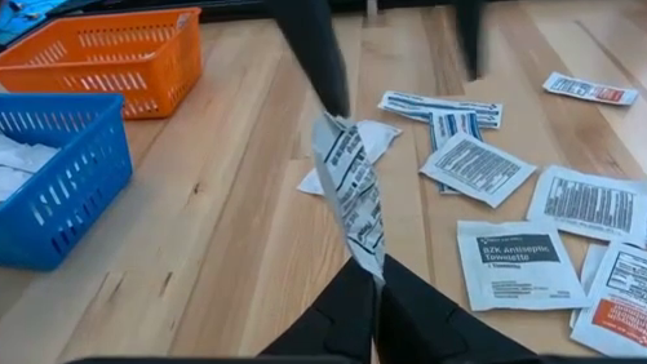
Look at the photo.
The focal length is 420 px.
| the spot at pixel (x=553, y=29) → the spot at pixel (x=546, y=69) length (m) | 0.094 |
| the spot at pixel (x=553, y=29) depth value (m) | 0.423 |
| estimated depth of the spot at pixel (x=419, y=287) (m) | 0.082 |
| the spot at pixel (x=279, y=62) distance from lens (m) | 0.435 |
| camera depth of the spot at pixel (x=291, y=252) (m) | 0.235 |
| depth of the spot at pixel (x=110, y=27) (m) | 0.433 |
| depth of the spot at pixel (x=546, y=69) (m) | 0.361 |
